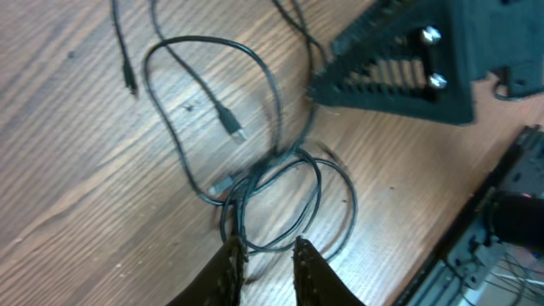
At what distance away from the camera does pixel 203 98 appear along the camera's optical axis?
0.292 metres

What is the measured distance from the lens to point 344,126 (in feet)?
1.096

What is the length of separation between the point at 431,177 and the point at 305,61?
0.743ft

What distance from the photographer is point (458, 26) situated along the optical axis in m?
0.108

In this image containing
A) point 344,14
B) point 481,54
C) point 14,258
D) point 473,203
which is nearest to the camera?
point 481,54

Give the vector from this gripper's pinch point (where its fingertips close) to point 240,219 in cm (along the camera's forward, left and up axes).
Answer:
(20.2, 3.4, -3.8)

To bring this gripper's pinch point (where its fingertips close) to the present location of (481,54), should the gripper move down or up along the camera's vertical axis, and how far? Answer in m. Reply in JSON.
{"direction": "up", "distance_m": 0.074}

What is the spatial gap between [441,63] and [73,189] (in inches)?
12.12

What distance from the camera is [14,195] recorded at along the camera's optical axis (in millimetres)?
249

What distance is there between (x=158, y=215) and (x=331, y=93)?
0.219 metres

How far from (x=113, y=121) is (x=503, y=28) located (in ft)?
0.974

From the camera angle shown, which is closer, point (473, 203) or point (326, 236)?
point (326, 236)

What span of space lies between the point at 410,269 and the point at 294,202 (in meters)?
0.188

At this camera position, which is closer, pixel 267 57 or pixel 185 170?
pixel 185 170

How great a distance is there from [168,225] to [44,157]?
0.130 metres

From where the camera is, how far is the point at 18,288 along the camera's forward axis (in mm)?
250

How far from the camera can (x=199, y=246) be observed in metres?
0.291

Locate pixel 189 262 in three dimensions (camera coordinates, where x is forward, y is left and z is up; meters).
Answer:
(0.288, 0.087, -0.114)

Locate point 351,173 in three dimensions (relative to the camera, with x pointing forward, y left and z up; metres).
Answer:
(0.336, -0.096, -0.025)

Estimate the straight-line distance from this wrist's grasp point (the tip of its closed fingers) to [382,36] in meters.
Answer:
0.104

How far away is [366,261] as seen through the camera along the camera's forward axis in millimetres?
342

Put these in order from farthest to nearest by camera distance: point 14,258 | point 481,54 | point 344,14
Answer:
point 344,14
point 14,258
point 481,54

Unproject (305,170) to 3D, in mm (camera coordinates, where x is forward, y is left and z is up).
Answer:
(321, -38, -20)

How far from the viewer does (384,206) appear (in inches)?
13.71

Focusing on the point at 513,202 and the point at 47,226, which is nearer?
the point at 47,226

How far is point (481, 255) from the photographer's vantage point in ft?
1.143

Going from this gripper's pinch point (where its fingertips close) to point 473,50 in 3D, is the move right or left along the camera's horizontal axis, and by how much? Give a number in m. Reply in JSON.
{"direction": "right", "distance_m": 0.082}
